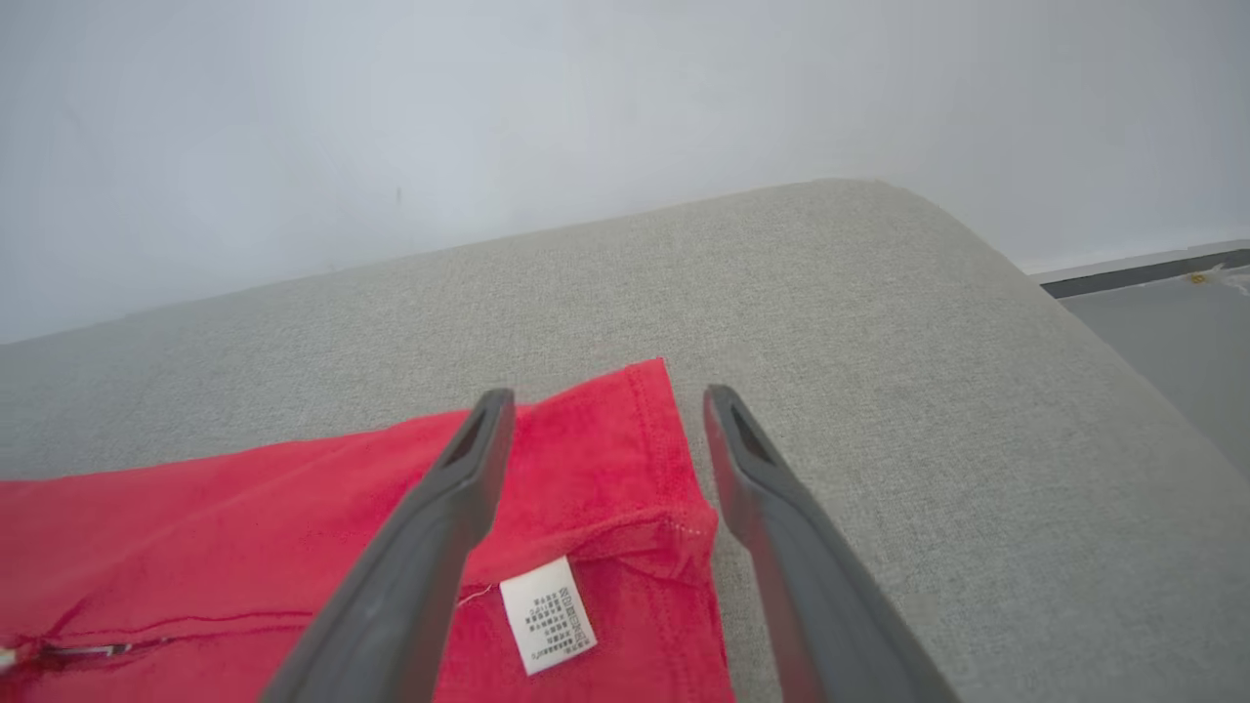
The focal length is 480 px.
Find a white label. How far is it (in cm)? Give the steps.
Position in the image: (544, 608)
Edges: (530, 571), (563, 661)
Size in pixels = √((563 − 530)² + (661 − 571)²) = 96 px
Physical size ≈ 3.3 cm
Depth = focal length × physical size ÷ size in pixels = 480 × 3.3 ÷ 96 = 16.5 cm
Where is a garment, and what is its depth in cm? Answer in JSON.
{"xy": [180, 559], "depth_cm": 20.1}
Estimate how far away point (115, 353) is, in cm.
34.7
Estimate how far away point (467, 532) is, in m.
0.081
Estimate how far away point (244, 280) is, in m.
0.553
